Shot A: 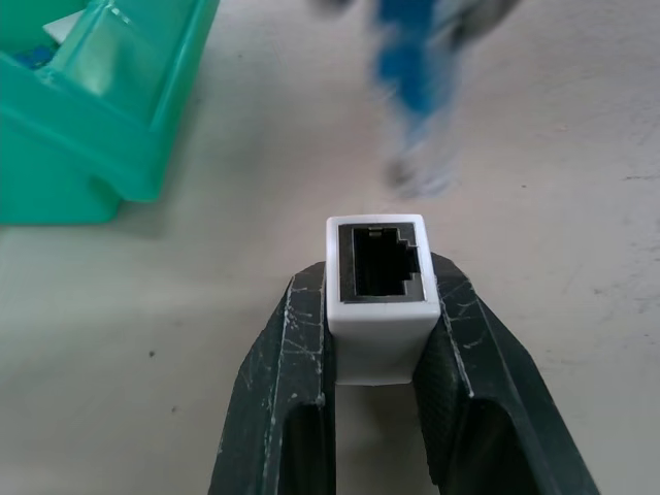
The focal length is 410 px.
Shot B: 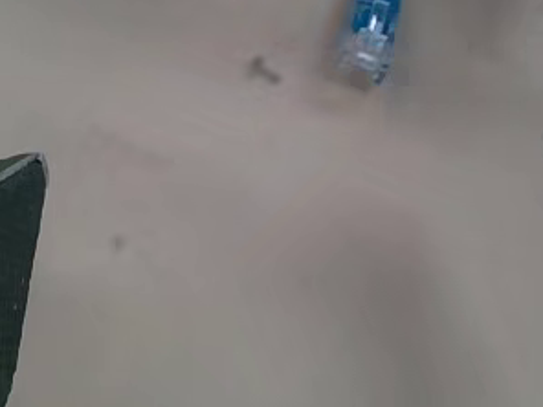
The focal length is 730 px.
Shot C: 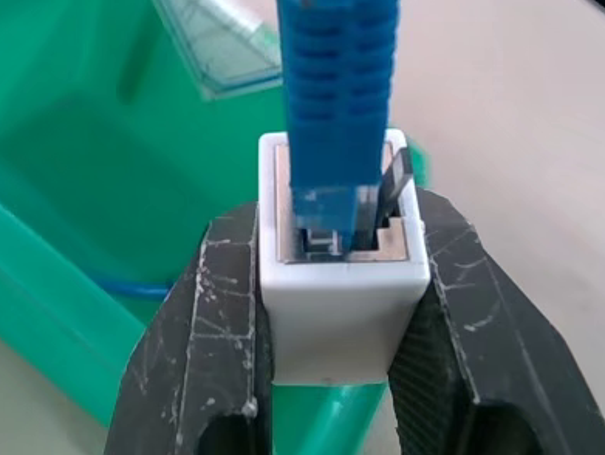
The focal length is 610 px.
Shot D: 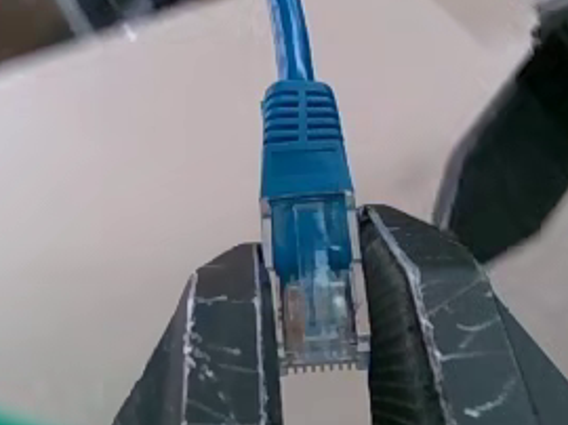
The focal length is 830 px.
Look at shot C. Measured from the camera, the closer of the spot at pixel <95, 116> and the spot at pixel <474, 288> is the spot at pixel <474, 288>.
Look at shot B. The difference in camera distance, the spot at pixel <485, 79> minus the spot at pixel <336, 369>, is 0.04 m.
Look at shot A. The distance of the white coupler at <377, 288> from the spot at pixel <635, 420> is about 0.06 m.
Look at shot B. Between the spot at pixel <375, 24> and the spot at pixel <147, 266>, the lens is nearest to the spot at pixel <147, 266>.
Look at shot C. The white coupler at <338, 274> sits 0.07 m from the camera.
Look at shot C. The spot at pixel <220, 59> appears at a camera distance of 0.21 m.
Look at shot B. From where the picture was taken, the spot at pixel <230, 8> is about 0.17 m away.
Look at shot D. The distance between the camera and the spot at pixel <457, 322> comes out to 0.07 m.
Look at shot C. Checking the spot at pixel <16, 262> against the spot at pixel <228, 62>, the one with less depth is the spot at pixel <16, 262>.
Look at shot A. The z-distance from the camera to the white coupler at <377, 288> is 0.09 m.
